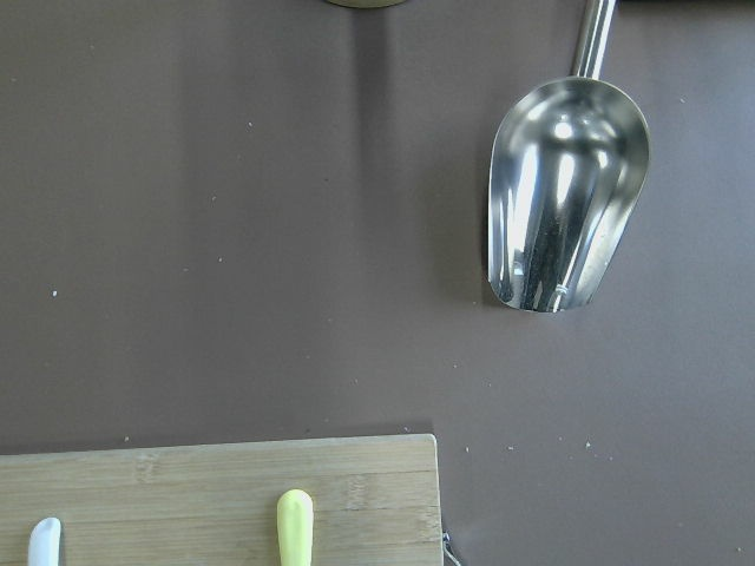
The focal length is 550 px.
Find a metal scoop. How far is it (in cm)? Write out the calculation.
Location: (572, 146)
Opposite edges: (493, 151), (647, 160)
Size in the image = √((647 - 493)² + (160 - 151)²) = 154 px
True size ≈ 9.5 cm
Distance from the camera = focal length × true size / size in the image = 550 × 9.5 / 154 = 33.9 cm
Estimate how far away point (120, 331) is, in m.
0.370
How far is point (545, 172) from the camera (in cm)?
35.2
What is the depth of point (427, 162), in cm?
37.7
